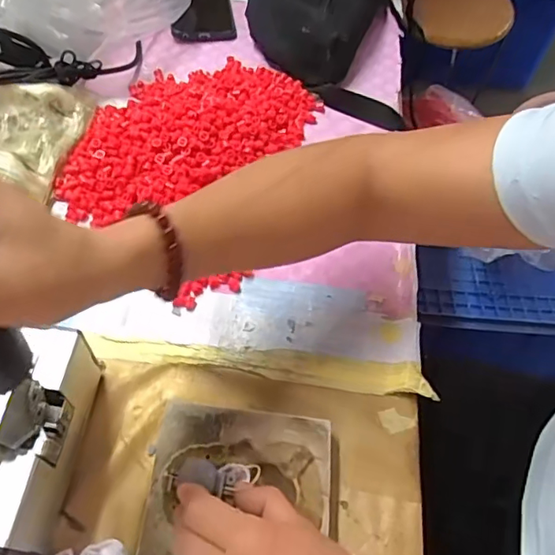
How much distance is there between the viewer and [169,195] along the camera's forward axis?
0.471 metres

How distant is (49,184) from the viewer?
47.0 centimetres

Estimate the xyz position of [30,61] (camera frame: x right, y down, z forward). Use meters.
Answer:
(-0.264, -0.230, 0.534)

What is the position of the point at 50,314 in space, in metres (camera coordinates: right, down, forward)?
(-0.091, 0.014, 0.209)

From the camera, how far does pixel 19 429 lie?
0.299 m

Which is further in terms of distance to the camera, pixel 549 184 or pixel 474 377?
pixel 474 377

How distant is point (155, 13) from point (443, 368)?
50.1 cm

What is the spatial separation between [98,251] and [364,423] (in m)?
0.253

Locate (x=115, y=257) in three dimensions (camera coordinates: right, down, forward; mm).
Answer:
(-74, -9, 238)

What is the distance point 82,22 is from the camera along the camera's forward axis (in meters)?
0.516

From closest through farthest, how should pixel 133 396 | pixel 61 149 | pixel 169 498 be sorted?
pixel 169 498 < pixel 133 396 < pixel 61 149

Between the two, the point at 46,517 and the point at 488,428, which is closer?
the point at 46,517

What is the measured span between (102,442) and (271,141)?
317 millimetres

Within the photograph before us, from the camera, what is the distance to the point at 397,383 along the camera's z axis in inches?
16.33

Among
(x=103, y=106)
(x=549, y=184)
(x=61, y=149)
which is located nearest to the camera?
(x=549, y=184)

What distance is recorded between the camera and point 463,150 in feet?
1.024

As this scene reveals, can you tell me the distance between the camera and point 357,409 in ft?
1.339

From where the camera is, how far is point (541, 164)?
270 mm

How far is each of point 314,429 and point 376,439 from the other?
2.08 inches

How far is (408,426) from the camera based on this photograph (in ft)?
1.326

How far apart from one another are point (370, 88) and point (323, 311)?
0.288 meters

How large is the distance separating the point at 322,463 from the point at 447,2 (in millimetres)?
1275

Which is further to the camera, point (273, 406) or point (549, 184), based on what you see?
point (273, 406)
